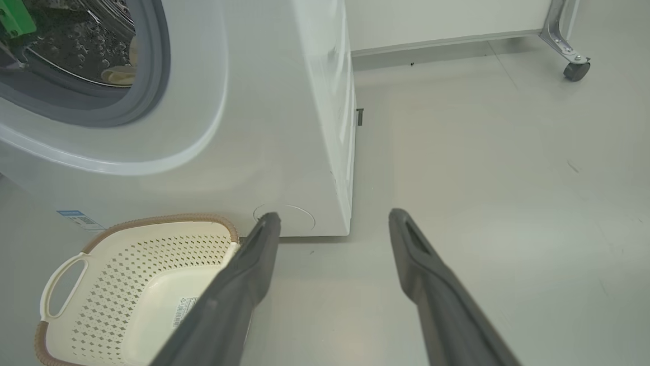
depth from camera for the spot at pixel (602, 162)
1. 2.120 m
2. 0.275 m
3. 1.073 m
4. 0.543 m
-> 4
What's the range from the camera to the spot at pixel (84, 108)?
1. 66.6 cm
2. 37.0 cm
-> 2
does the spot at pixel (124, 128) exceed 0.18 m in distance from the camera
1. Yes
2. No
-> 1
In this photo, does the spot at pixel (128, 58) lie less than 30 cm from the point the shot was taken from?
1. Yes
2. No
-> 2
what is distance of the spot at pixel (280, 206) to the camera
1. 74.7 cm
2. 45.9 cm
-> 2
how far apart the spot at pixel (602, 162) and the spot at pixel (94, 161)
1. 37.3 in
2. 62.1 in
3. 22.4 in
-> 1
